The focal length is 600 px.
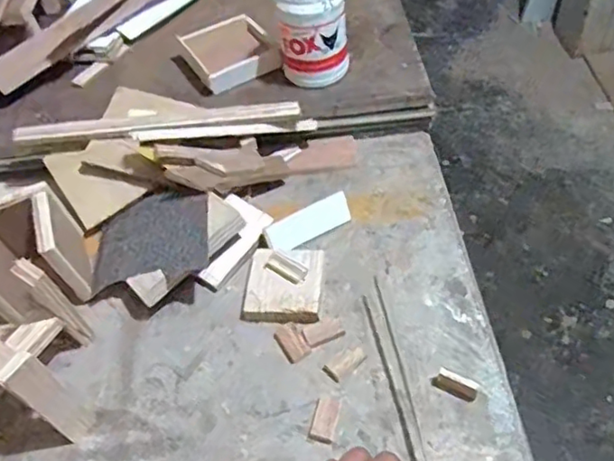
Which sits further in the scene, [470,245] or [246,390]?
[470,245]

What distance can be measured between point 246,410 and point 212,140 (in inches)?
11.68

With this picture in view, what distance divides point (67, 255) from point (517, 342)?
1.130m

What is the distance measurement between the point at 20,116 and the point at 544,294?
128.0 cm

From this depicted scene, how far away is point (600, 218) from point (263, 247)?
55.32 inches

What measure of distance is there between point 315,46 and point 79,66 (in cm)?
31.3

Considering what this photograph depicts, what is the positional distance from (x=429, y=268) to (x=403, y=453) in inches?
7.51

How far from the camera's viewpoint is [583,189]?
5.844 ft

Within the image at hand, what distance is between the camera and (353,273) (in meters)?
0.612

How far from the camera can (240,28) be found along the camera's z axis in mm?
796

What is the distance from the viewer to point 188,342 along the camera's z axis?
0.581 metres

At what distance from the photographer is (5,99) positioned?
736 millimetres

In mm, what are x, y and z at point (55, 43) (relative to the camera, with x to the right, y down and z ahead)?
(-316, -235, 769)

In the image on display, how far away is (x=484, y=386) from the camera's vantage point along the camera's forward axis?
1.710 ft

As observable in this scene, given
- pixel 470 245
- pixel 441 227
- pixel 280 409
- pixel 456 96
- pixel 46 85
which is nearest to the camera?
pixel 280 409

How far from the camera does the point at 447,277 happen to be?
60.0cm

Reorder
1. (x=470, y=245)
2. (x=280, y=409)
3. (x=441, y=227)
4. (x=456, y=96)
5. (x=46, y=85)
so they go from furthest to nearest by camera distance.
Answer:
1. (x=456, y=96)
2. (x=470, y=245)
3. (x=46, y=85)
4. (x=441, y=227)
5. (x=280, y=409)

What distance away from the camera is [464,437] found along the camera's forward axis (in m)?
0.496

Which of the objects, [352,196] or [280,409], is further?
[352,196]

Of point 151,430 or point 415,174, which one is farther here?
point 415,174

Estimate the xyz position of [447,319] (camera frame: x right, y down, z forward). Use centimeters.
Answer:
(13.5, 8.5, 57.2)

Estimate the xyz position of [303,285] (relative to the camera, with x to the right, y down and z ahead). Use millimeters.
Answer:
(-3, 53, 585)

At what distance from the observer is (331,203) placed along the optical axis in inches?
25.31
